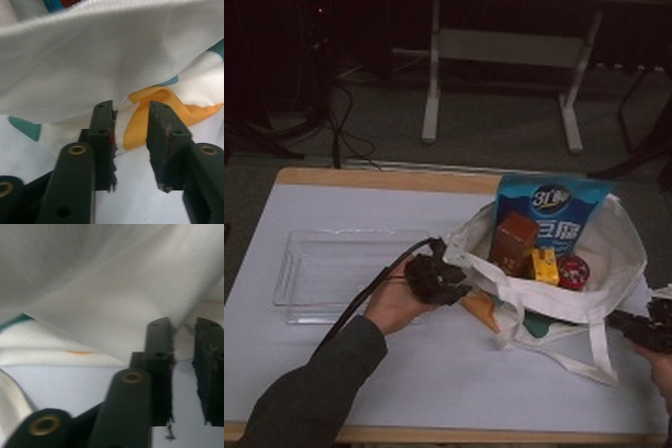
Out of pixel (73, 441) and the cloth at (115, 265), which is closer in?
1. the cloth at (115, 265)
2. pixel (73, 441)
2
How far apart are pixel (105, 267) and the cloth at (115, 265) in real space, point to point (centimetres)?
0.6 centimeters.
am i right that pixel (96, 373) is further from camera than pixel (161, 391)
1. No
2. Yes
2
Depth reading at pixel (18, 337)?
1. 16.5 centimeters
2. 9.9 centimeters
1
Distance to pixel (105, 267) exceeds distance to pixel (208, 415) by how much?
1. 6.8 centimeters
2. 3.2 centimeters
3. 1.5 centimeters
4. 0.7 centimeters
1
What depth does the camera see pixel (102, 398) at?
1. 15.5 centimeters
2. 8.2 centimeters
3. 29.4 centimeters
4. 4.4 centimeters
1
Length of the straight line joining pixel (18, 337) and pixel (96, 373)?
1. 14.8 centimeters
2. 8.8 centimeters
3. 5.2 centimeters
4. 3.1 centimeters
3
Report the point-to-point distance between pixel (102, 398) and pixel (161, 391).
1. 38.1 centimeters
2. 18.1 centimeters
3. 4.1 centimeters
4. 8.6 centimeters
4
